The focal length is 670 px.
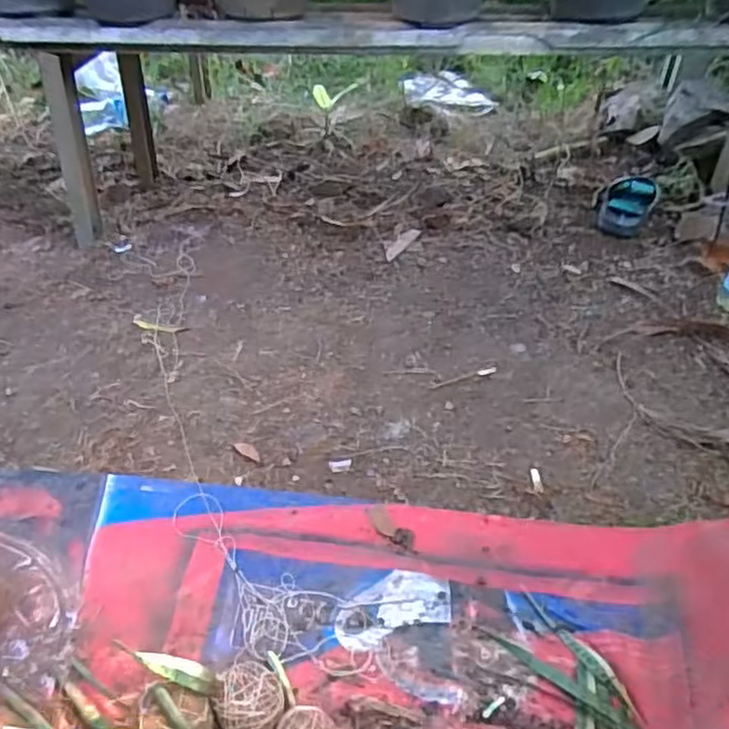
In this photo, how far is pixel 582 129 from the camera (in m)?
1.915

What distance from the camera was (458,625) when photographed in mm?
773

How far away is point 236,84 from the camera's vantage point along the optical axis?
7.232ft

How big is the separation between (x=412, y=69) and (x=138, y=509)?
1870mm

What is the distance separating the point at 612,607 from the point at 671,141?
1.485 metres

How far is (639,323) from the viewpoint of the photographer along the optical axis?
4.293 ft

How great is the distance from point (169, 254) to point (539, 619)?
1.071 metres

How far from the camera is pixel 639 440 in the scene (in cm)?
104.9

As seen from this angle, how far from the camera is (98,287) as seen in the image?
4.409 ft

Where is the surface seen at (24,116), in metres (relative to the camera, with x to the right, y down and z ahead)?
(-1.080, -0.786, 2.050)

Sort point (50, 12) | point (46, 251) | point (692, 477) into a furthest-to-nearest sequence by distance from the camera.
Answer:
point (46, 251) → point (50, 12) → point (692, 477)

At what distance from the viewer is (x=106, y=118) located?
2023mm

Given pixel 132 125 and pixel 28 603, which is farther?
pixel 132 125

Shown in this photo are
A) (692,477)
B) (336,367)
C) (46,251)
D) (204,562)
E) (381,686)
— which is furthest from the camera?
(46,251)

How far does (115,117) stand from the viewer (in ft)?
6.689

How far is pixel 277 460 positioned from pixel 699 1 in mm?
1090

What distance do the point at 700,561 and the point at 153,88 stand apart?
2.141 meters

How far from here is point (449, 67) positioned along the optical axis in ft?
7.725

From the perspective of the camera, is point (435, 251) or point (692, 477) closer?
point (692, 477)

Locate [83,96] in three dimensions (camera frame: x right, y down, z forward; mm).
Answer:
(-892, -847, 2061)

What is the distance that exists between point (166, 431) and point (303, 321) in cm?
37.1

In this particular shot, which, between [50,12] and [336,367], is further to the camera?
[50,12]

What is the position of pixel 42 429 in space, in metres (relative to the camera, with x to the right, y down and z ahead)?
(-0.503, 0.102, 1.001)
